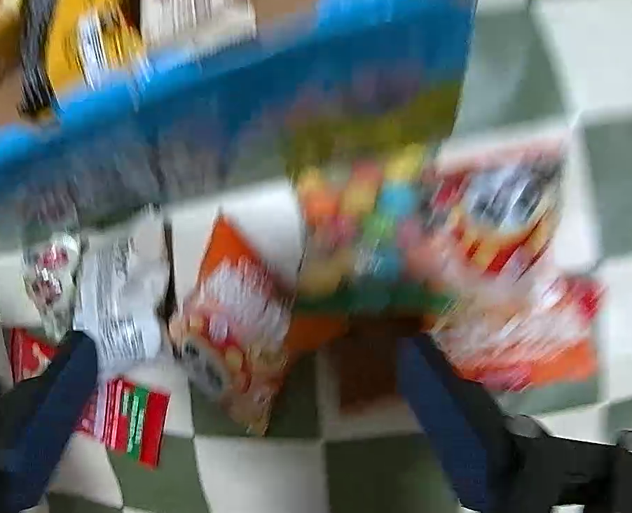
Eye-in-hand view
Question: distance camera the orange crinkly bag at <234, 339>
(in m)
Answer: 0.202 meters.

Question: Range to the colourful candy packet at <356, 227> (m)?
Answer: 0.197 meters.

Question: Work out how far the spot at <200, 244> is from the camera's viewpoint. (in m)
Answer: 0.229 meters.

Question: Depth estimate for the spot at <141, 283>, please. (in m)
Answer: 0.210 meters.

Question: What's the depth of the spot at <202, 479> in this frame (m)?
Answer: 0.236 meters.

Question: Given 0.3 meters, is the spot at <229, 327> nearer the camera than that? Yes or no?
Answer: Yes.

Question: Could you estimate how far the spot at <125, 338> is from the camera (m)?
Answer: 0.212 meters.

